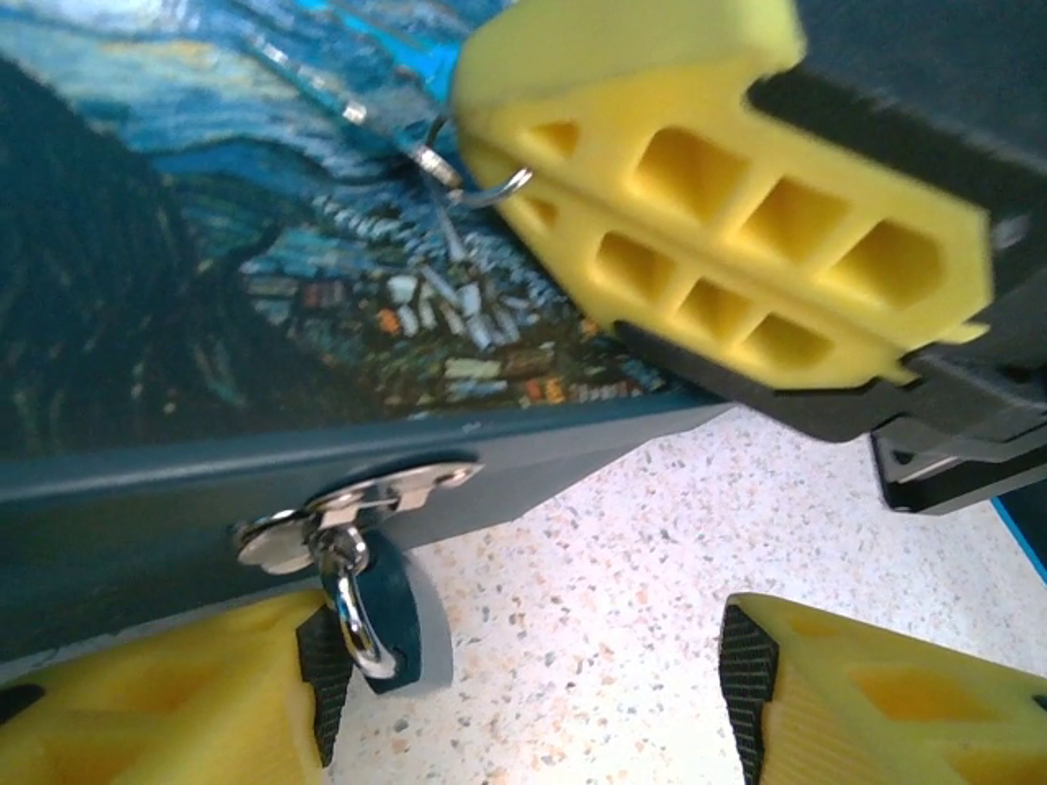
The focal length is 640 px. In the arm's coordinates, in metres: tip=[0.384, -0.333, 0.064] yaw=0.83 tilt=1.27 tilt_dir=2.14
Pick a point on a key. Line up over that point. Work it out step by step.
Key: at (429, 161)
Where the gripper would land: (372, 695)
Error right in the picture ≈ -0.041 m (measured parallel to the ground, though from here the point appears right of the landing spot)
Error up in the picture ≈ 0.042 m
Picture right, in the arm's axes = (cos(yaw), sin(yaw)) = (cos(0.83), sin(0.83)) = (0.675, 0.738)
Picture up, in the arm's axes = (-sin(yaw), cos(yaw)) = (-0.738, 0.675)
Move = error right * picture right + error up * picture up = -0.041 * (0.675, 0.738) + 0.042 * (-0.738, 0.675) = (-0.059, -0.002) m
Goal = tip + move = (0.384, -0.333) + (-0.059, -0.002) = (0.325, -0.335) m
Distance to move = sqrt((-0.059)^2 + (-0.002)^2) = 0.059 m
Already lined up (within 0.02 m)? 0.059 >= 0.02, so no
